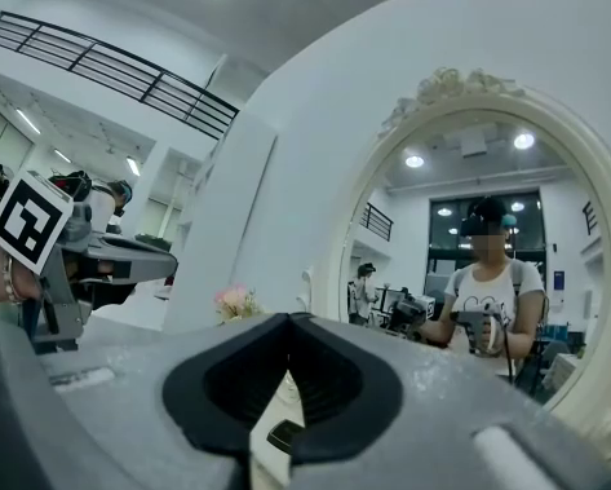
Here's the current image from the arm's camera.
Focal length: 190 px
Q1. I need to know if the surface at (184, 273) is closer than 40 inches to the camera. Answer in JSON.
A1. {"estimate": true}

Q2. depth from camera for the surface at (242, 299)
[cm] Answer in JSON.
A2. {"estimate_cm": 43.5}

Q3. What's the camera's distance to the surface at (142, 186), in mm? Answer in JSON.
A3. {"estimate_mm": 2068}

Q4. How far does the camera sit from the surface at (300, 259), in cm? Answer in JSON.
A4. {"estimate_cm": 54.0}

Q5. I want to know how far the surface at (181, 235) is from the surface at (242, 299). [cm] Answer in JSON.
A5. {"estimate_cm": 114.1}

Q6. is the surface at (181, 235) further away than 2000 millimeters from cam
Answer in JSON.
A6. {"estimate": false}

